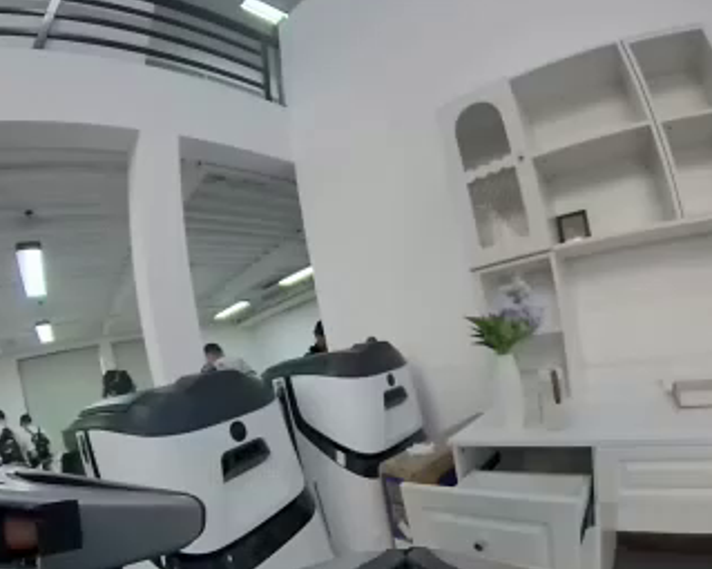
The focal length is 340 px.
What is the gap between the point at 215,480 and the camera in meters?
0.701

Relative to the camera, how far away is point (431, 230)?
1532 millimetres

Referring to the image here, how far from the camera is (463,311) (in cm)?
140.4

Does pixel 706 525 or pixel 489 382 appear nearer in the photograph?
pixel 706 525

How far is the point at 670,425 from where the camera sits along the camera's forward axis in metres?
0.502

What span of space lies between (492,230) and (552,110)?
570 millimetres

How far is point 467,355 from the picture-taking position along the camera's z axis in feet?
4.512

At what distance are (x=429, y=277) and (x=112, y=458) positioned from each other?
133.2 cm

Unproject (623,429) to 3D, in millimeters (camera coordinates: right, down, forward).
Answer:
(602, 298, 560)

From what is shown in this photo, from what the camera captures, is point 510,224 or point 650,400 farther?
point 510,224

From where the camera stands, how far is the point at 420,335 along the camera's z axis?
155.3 centimetres

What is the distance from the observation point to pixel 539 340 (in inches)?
46.06

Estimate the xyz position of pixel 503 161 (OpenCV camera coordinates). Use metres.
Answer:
(0.470, -0.430, 1.076)

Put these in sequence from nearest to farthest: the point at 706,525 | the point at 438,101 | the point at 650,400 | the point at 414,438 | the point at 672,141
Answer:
the point at 706,525 < the point at 650,400 < the point at 672,141 < the point at 414,438 < the point at 438,101

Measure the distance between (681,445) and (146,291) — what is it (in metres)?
1.935

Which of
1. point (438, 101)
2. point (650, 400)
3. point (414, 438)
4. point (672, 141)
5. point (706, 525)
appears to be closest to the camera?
point (706, 525)

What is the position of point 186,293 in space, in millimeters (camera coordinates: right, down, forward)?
(-802, 16, 1586)

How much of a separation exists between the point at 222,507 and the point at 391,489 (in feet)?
1.630

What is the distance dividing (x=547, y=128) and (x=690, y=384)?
3.420 feet

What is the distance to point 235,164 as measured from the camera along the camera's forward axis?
6.816 feet

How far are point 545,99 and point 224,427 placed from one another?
152.8 centimetres

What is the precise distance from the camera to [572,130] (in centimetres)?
111.7

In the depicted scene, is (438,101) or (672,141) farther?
(438,101)
